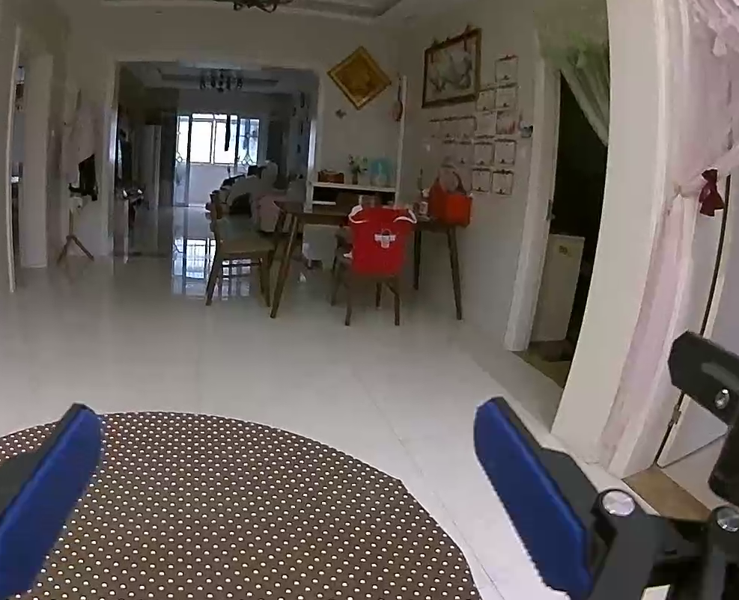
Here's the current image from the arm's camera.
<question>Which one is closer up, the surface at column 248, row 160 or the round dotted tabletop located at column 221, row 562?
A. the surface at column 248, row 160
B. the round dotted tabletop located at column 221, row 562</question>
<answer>B</answer>
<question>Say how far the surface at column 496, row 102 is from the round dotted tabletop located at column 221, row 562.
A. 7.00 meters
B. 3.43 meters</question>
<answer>B</answer>
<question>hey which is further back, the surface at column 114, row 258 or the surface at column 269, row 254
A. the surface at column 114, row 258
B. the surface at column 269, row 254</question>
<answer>A</answer>
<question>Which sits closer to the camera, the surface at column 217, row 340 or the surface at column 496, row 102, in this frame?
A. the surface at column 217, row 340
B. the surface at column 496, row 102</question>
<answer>A</answer>
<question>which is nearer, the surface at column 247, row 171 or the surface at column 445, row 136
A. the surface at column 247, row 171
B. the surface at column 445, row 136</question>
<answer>B</answer>
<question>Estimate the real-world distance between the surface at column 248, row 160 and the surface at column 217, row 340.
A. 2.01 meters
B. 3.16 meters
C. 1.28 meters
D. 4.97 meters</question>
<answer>B</answer>
